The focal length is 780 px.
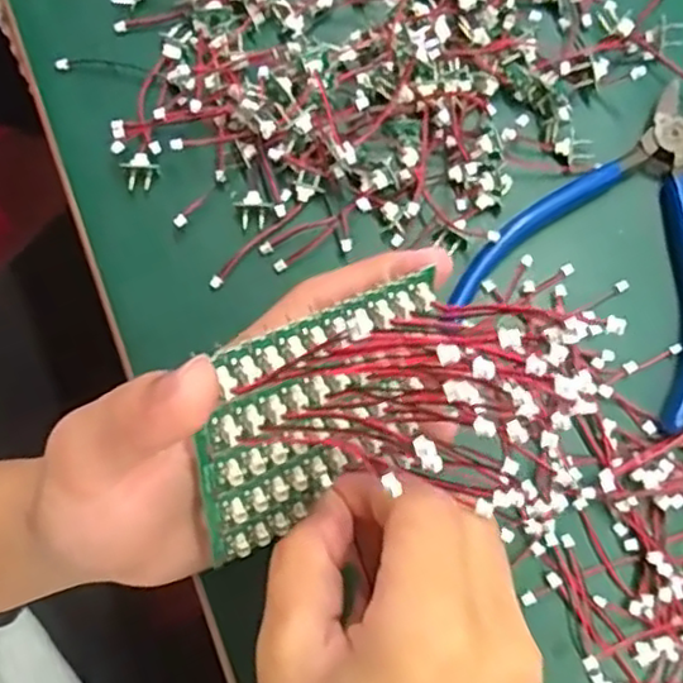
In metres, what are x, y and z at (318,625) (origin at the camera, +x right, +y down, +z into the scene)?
(-0.007, 0.079, 0.214)

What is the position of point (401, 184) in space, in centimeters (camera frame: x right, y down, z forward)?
(2.4, -6.6, 33.1)

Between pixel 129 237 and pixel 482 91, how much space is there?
167 millimetres

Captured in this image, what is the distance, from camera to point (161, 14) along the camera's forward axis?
0.354m

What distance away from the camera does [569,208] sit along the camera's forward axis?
0.334m

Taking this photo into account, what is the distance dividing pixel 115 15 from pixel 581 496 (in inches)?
11.48

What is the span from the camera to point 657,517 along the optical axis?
11.96 inches

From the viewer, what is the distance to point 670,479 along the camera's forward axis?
11.94 inches

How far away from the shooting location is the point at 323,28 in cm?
36.2

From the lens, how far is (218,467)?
0.223 meters

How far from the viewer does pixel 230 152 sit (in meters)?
0.338

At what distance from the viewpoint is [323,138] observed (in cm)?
33.3

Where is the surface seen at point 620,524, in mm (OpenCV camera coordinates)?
(107, 71, 305)

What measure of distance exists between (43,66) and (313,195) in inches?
5.63

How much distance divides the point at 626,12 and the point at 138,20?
0.218 m

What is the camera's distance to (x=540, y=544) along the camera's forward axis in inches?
11.81
